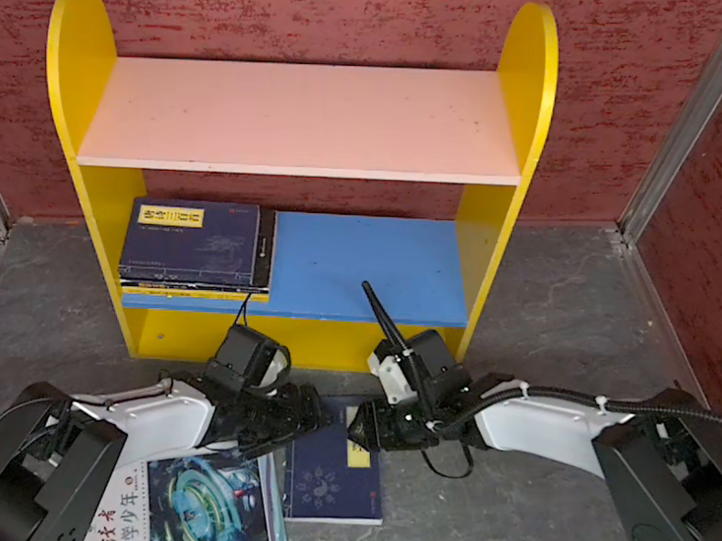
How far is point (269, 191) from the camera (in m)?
1.219
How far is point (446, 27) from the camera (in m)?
0.978
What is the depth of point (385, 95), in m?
0.816
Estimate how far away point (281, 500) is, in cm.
89.8
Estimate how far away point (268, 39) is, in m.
0.993
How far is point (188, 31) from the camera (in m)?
0.981
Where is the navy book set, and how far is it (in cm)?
(185, 244), 94.9 cm
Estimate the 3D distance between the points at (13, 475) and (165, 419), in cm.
14.8
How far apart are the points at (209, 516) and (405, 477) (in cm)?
27.5
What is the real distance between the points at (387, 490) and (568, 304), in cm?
48.5
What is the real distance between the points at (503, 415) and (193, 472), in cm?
45.6
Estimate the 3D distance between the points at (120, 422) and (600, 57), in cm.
91.0
